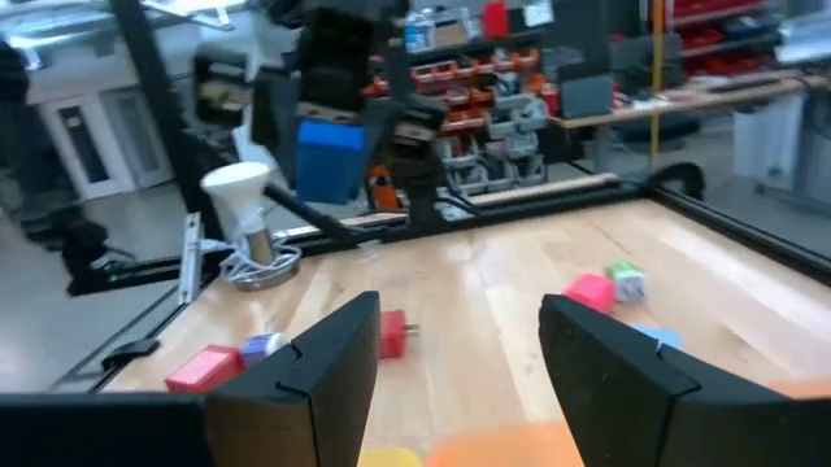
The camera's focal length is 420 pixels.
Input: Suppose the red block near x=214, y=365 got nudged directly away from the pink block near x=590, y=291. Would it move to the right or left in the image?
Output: left
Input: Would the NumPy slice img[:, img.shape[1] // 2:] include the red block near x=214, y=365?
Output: no
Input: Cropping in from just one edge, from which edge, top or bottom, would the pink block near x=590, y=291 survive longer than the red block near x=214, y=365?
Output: bottom
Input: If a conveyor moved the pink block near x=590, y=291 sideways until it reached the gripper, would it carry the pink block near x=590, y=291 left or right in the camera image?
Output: left
